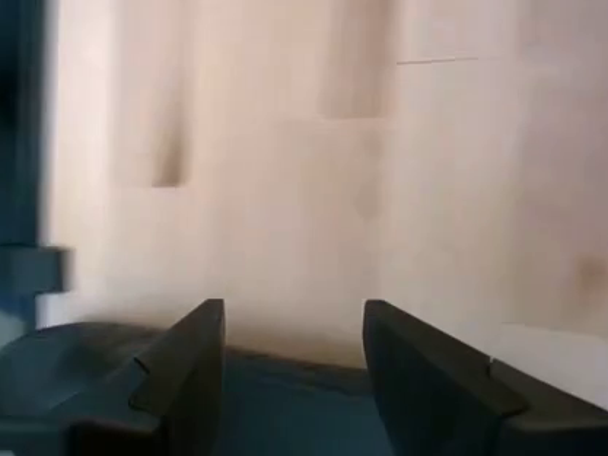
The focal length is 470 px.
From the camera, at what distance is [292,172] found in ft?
0.692

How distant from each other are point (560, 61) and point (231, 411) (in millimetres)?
178

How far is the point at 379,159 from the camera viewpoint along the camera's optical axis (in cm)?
20.0

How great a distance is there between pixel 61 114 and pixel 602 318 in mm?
266

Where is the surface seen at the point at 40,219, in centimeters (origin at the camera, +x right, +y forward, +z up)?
(-15.2, 25.5, 0.5)

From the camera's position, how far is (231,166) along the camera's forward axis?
0.219 m

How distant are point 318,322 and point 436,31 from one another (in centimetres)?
12.8

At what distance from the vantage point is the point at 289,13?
0.685ft

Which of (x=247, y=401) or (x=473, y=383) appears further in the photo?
(x=247, y=401)

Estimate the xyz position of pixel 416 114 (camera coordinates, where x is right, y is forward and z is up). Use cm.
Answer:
(4.4, 19.5, 4.5)

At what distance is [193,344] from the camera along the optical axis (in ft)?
0.251

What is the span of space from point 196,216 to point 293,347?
3.05 inches

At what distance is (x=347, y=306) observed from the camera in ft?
0.674

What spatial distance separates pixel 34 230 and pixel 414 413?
0.818 ft

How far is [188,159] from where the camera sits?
0.226m

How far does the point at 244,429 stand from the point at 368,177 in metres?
0.114

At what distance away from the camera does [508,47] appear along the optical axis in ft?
0.604

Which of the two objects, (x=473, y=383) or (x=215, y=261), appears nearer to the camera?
(x=473, y=383)

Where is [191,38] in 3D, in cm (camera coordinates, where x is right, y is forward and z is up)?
(-5.5, 22.3, 9.1)

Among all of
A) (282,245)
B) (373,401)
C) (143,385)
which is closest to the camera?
(143,385)

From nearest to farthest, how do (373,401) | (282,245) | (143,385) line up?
(143,385)
(373,401)
(282,245)

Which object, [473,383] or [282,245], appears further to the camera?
[282,245]

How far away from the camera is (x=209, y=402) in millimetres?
83
